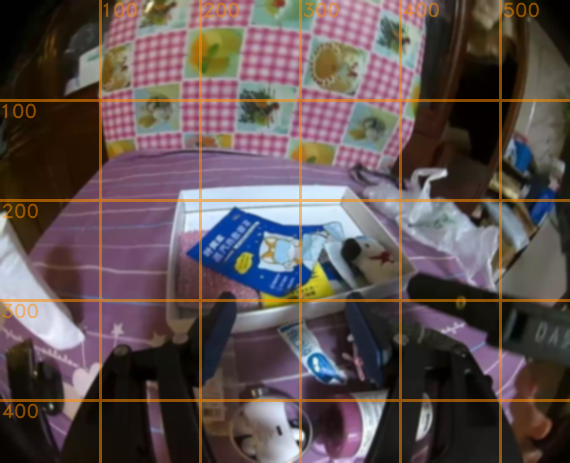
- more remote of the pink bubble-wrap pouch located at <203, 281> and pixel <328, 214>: Pixel <328, 214>
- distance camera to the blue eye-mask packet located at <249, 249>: 23cm
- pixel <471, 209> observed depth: 70cm
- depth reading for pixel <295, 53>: 31cm
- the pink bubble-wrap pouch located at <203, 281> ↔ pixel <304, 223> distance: 18cm
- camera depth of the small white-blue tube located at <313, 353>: 18cm
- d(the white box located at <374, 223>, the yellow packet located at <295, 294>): 17cm
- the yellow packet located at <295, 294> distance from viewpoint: 20cm
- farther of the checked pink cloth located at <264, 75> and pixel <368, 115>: Pixel <368, 115>
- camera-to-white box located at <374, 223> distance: 30cm
